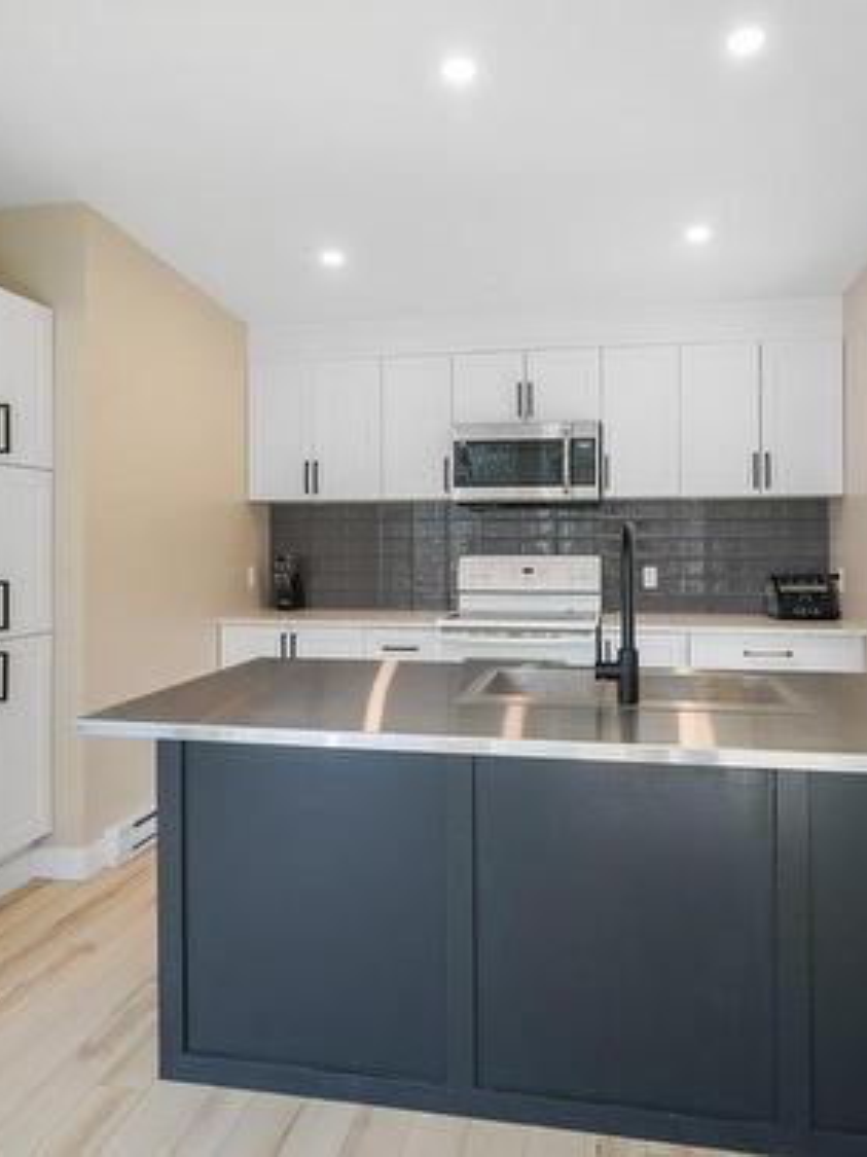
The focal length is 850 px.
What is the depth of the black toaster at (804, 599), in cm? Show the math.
Endpoints: (770, 596), (840, 596)
Actual size ≈ 33.7 cm
Size in the image = 840 - 770 = 70 px
Distance from the camera = focal length * actual size / size in the image = 850 * 33.7 / 70 = 409.2 cm
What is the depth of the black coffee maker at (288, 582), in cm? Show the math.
Endpoints: (287, 553), (289, 610)
Actual size ≈ 31.9 cm
Size in the image = sqrt((289 - 287)^2 + (610 - 553)^2) = 57 px
Distance from the camera = focal length * actual size / size in the image = 850 * 31.9 / 57 = 475.7 cm
